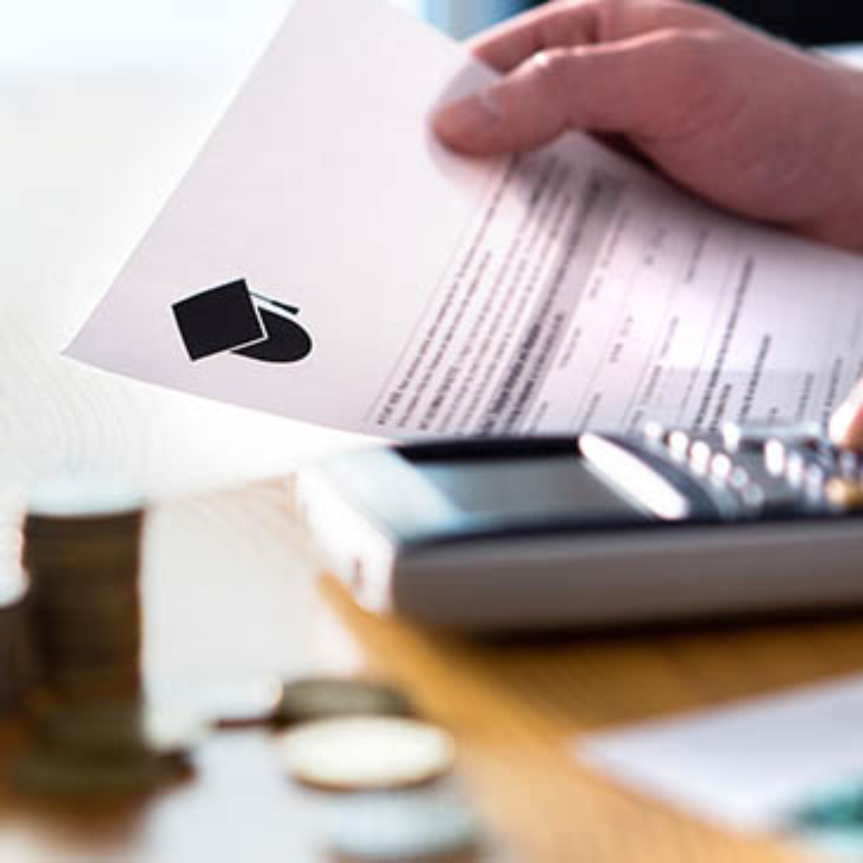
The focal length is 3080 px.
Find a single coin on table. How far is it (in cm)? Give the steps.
Position in the image: (365, 753)
Edges: (280, 753), (452, 753)
Span in pixels = 452 - 280 = 172 px
Actual span ~ 2.4 cm
Distance = focal length * actual span / span in pixels = 3080 * 2.4 / 172 = 43.0 cm
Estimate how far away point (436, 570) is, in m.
0.471
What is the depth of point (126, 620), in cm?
46.8
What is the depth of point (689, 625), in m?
0.482
